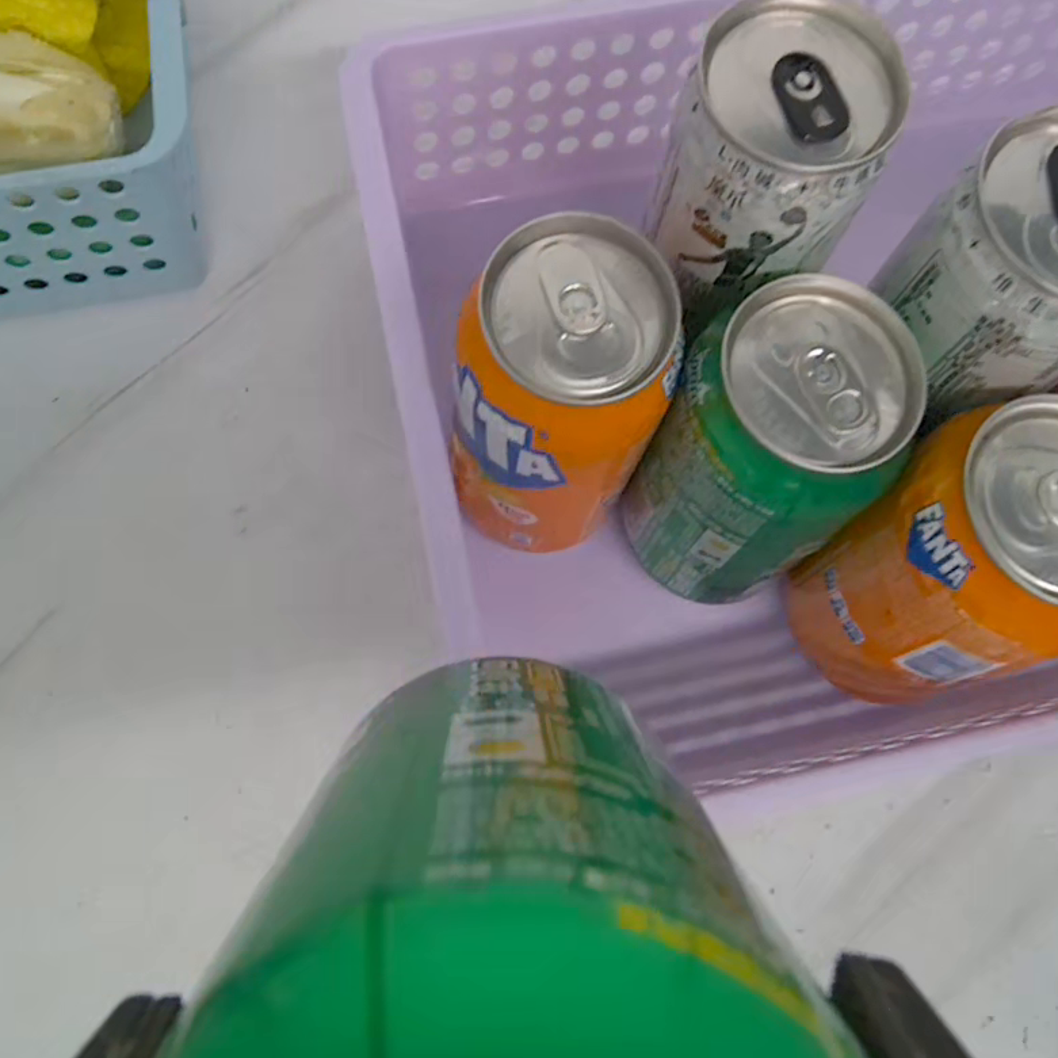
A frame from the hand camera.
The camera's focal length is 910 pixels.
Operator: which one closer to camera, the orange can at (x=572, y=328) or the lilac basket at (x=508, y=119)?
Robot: Going with the orange can.
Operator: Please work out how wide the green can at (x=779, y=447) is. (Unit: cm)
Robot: Around 5.7 centimeters across.
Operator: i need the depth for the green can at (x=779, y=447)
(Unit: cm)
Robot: The camera is 23.0 centimeters from the green can at (x=779, y=447).
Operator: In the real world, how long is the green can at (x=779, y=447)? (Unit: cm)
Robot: It comes to about 10.2 centimeters.
